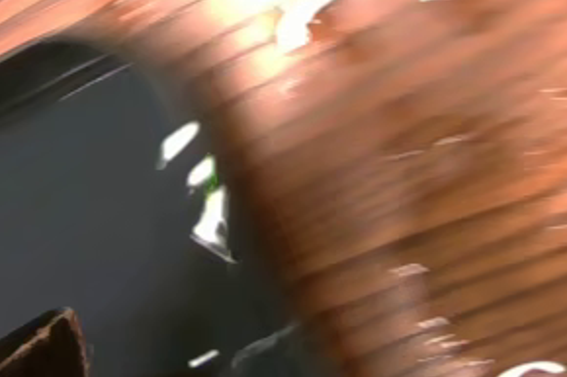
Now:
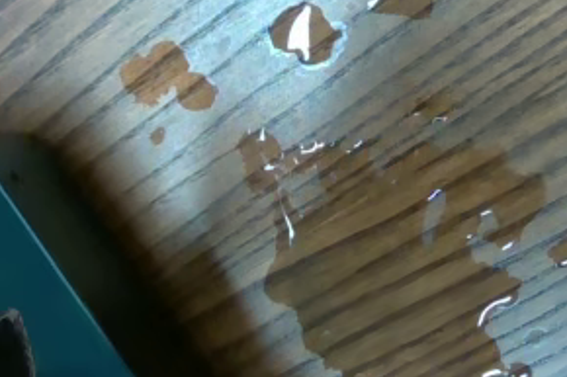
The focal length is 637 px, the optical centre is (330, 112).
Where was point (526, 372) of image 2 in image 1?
out of view
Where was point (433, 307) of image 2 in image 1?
[549, 290]
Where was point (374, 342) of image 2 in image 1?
[485, 319]
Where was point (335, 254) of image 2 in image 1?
[461, 227]
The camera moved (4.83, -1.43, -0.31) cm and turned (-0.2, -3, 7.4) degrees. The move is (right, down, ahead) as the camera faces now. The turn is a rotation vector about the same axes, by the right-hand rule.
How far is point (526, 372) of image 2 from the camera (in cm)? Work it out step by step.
Match in image 1: out of view, so can't triangulate
Estimated depth ≈ 18.0 cm
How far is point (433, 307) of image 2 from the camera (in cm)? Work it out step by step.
Match in image 1: (549, 290)
Lens distortion: small
Without the rotation = (549, 290) rotated by (0.2, 3, -7.4) degrees = (608, 259)
Shift in x = 608 − 433 = 175 px
Pixels from centre = 608 − 330 = 278 px
Depth = (focal length × move right − pixels from centre × move ahead) ÷ shift = (637 × 4.83 − 278 × (-0.31)) ÷ 175 = (3076.71 − (-86.18)) ÷ 175 = 3162.89 ÷ 175 = 18.1 cm
